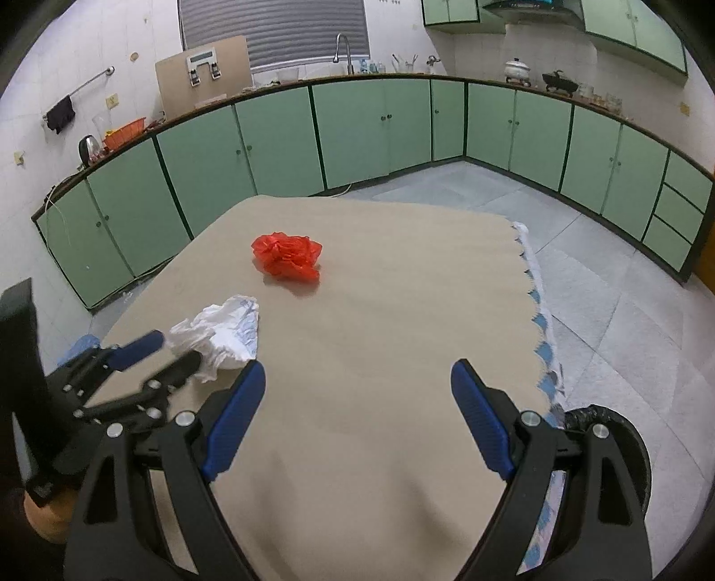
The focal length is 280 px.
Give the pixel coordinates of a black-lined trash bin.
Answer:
(621, 429)

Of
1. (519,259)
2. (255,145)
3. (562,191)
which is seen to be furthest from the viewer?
(562,191)

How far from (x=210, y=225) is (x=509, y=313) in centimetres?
52.3

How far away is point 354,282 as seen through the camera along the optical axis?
0.313m

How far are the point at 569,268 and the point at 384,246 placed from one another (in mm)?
1159

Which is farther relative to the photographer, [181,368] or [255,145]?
[255,145]

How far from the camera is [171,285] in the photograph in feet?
1.141

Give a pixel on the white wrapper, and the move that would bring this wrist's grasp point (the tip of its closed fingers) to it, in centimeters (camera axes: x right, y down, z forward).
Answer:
[223,331], offset (-12.8, -0.1, 10.2)

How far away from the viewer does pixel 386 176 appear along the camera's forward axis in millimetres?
1884

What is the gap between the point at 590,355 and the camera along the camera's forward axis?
0.695m

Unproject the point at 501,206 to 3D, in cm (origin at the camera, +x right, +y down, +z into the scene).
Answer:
(86.1, -52.8, 146.1)

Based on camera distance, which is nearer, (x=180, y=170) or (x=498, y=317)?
(x=498, y=317)

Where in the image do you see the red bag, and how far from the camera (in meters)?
(285, 257), 0.292 meters

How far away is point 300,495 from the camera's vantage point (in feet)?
0.506

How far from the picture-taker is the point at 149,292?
1.131ft

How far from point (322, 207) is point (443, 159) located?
6.513ft

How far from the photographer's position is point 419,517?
0.137m

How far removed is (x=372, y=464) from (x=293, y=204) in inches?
17.90

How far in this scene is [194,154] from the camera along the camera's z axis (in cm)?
106.8

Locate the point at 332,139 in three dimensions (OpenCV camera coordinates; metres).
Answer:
(-0.168, -0.907, 1.437)
